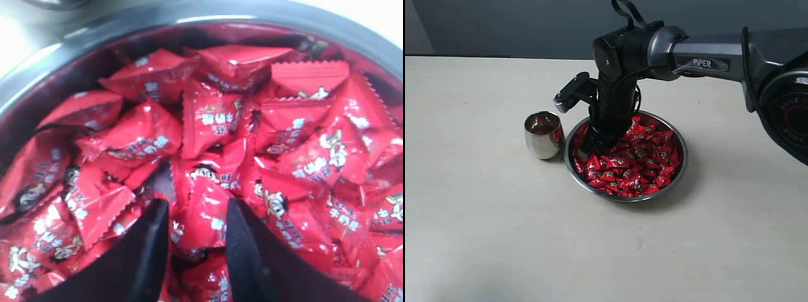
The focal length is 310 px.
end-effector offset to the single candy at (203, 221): 0.2 centimetres to the right; 0.3 centimetres down; 0.4 centimetres forward.
